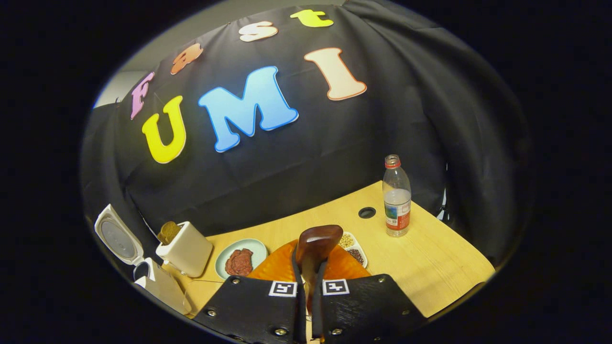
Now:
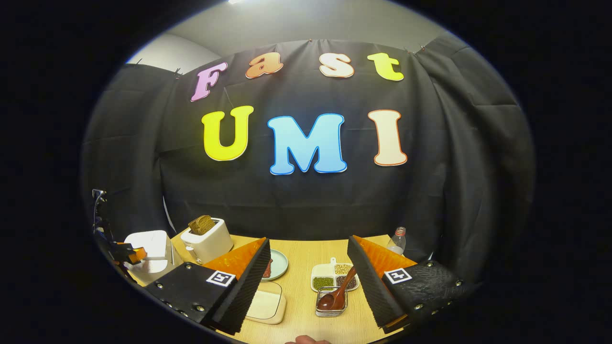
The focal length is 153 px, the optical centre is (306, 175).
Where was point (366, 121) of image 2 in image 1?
[303, 63]
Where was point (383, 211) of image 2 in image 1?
[366, 155]
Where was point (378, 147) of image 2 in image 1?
[328, 83]
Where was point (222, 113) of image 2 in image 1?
[156, 115]
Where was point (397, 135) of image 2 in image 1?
[344, 67]
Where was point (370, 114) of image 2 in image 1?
[306, 57]
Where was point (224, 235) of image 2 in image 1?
[196, 238]
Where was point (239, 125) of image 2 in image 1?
[173, 118]
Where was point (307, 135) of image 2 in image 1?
[241, 97]
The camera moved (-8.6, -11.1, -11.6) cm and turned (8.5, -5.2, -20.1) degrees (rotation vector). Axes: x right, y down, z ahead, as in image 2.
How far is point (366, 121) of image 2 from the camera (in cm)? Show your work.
In image 1: (303, 63)
Lens distortion: too large to triangulate
Depth by eye ≈ 61.4 cm
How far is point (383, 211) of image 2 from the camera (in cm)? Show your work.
In image 1: (366, 155)
Lens distortion: too large to triangulate
Depth by eye ≈ 63.9 cm
